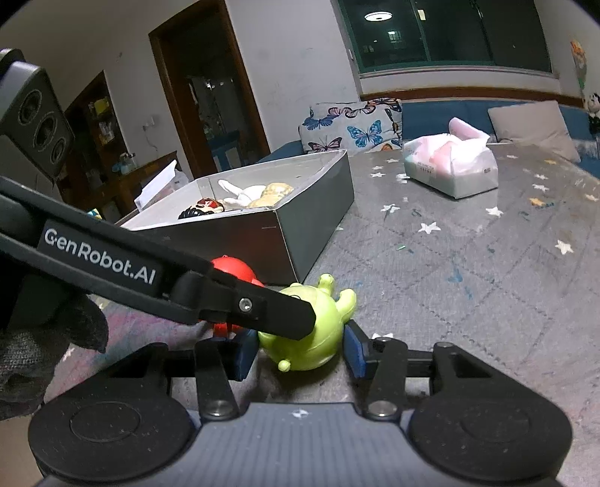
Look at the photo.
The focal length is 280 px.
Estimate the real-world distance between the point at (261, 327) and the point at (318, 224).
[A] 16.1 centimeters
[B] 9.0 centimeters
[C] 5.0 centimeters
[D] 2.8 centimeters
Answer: [A]
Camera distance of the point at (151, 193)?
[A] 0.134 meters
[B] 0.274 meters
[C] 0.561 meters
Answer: [C]
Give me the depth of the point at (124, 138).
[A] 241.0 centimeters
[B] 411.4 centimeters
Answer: [A]
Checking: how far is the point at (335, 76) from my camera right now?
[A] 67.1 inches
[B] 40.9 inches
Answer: [A]
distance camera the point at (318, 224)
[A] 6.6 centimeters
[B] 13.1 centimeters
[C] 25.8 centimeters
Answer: [C]
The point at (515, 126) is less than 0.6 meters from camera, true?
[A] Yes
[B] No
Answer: [B]
